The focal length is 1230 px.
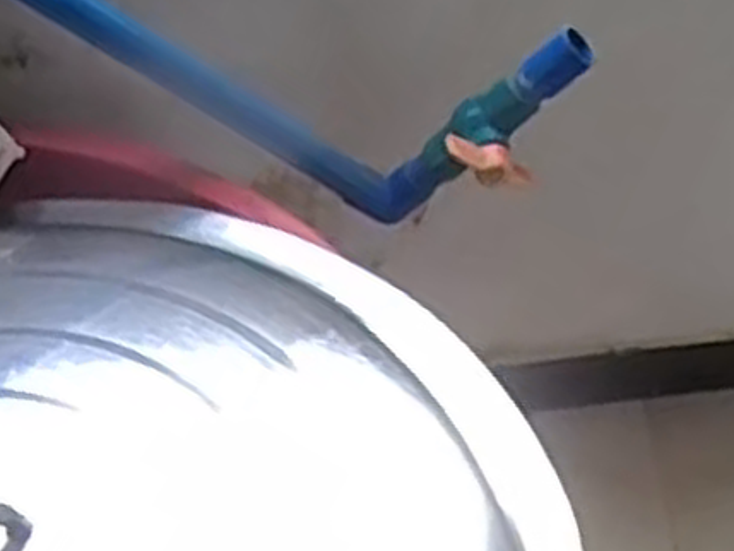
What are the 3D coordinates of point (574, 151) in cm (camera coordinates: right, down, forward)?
(20.2, -12.0, 121.8)

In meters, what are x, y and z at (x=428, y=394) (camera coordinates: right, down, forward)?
(0.042, 0.081, 0.838)

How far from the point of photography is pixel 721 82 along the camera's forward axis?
1217mm

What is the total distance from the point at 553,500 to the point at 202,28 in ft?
1.642

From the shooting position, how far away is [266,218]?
3.366 ft

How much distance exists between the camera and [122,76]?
1057 mm

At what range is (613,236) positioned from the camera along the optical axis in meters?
1.305

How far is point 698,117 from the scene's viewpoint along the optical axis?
1.236 m

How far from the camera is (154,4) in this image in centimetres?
102.2

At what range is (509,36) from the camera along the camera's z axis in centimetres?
109.9

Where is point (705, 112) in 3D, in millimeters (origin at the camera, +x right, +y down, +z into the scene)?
(334, -160, 1235)

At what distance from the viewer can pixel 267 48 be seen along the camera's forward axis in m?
1.065

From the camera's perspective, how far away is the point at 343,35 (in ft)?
3.504
